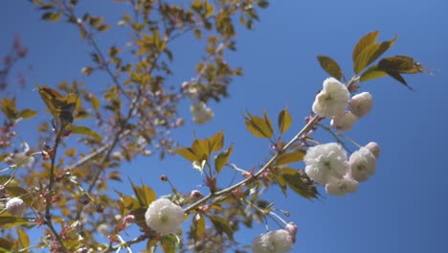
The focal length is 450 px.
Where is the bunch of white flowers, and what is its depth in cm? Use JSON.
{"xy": [340, 167], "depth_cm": 56.8}
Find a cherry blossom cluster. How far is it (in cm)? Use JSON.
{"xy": [332, 153], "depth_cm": 55.5}
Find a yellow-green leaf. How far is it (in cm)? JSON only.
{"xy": [400, 65], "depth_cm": 52.0}
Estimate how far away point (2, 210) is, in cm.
56.6
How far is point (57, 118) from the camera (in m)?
0.522
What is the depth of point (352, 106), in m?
0.555
